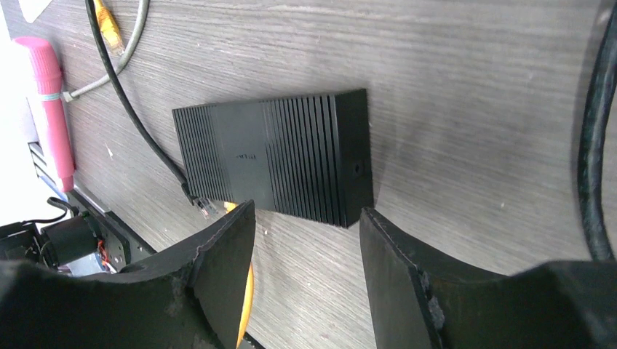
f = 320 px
**Question:** How far is the yellow plug at 110,30 in front of your fingers, counting only the gripper's forward direction? Give it in inches.
**Answer:** ~7.8 inches

**Question:** Give me the side offset to the yellow plug at 110,30, measured from the fingertips. Give it in inches.
**Answer:** 7.1 inches to the left

